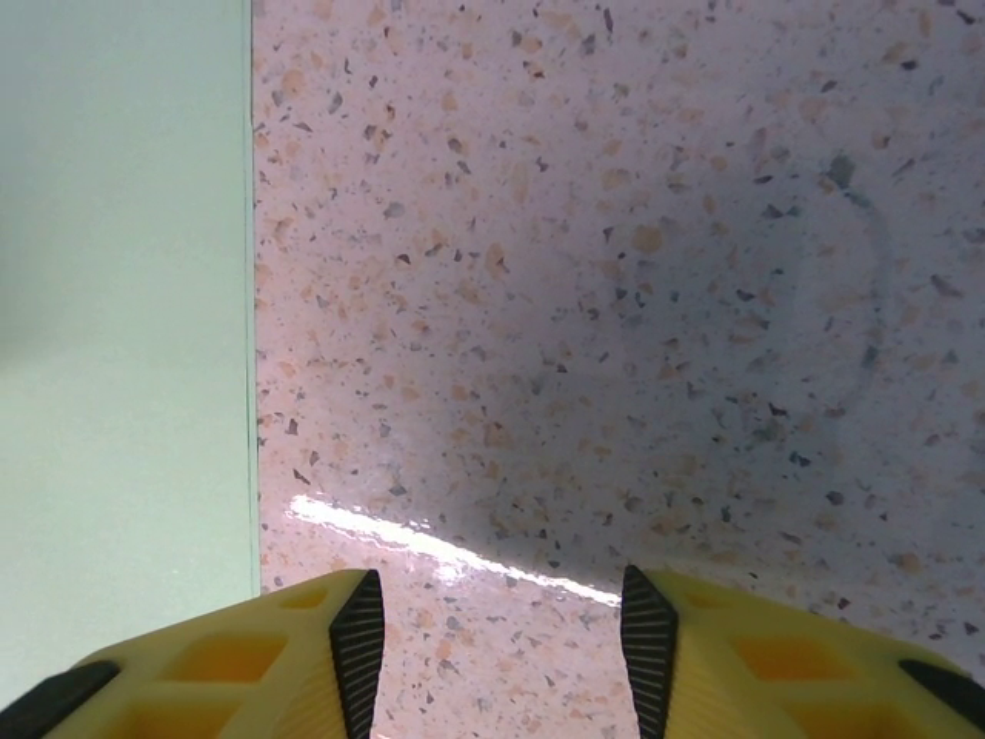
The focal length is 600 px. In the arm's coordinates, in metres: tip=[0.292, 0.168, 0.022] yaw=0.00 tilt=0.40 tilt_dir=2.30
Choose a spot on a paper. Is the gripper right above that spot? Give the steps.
Paper: at (123, 308)
Going straight down, the gripper lands at: (526, 556)
Error right in the picture ≈ -0.085 m
Error up in the picture ≈ 0.044 m
Picture right, in the arm's axes = (cos(yaw), sin(yaw)) = (cos(0.00), sin(0.00)) = (1.000, 0.000)
Picture up, in the arm's axes = (-sin(yaw), cos(yaw)) = (0.000, 1.000)
Move = error right × picture right + error up × picture up = -0.085 × (1.000, 0.000) + 0.044 × (0.000, 1.000) = (-0.085, 0.044) m
New position = tip + move = (0.292, 0.168) + (-0.085, 0.044) = (0.207, 0.212) m
Distance to move = √((-0.085)² + 0.044²) = 0.096 m
Lined up (within 0.02 m)? 0.096 ≥ 0.02, so no
